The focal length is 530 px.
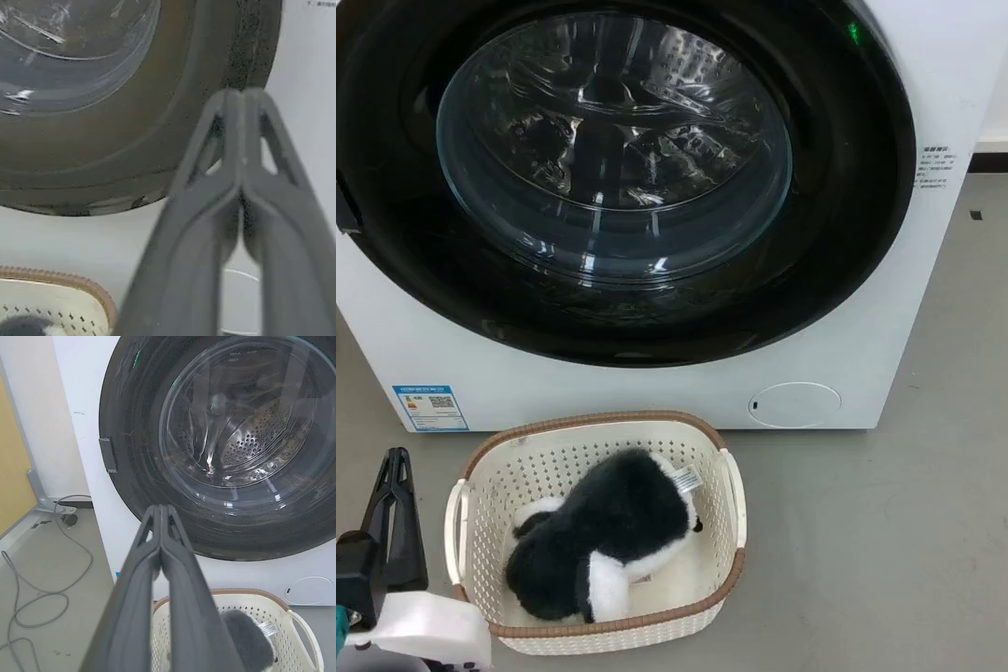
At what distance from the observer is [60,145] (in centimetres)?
50.2

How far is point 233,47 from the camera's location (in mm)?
371

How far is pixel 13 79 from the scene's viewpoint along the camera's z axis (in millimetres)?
547

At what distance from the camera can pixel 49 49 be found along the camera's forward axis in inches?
20.54

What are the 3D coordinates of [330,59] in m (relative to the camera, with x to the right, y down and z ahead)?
(0.127, -0.083, 0.395)

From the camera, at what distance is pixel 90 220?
1.966 ft

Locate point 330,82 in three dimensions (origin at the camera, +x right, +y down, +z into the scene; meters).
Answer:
(0.130, -0.067, 0.408)

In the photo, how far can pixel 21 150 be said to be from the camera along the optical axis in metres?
0.52

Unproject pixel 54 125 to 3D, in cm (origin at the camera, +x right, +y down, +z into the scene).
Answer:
(-10.5, -4.0, 50.2)

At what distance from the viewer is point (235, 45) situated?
1.214 ft

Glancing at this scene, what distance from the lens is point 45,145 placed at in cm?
50.7

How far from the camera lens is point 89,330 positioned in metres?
0.58
